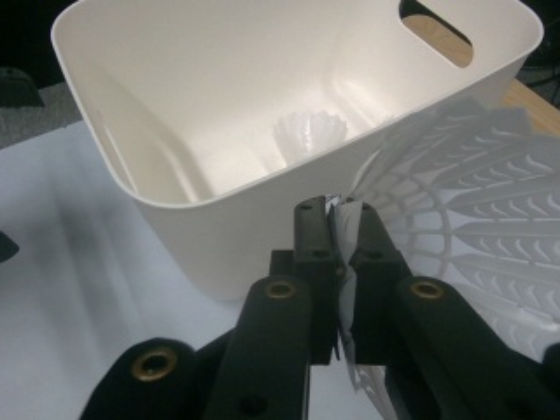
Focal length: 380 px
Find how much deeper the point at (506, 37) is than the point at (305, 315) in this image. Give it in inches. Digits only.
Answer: 6.9
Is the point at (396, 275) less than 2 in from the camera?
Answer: nope
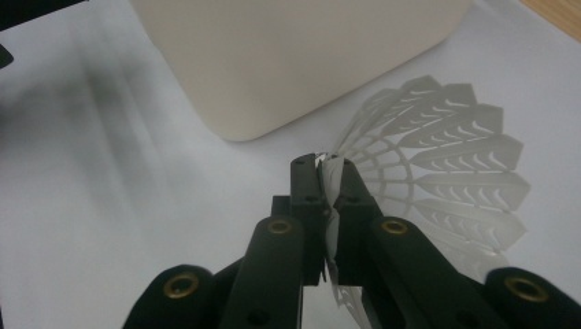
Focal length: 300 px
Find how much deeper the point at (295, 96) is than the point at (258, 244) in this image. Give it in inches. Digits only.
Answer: 5.5
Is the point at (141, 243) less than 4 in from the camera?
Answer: nope
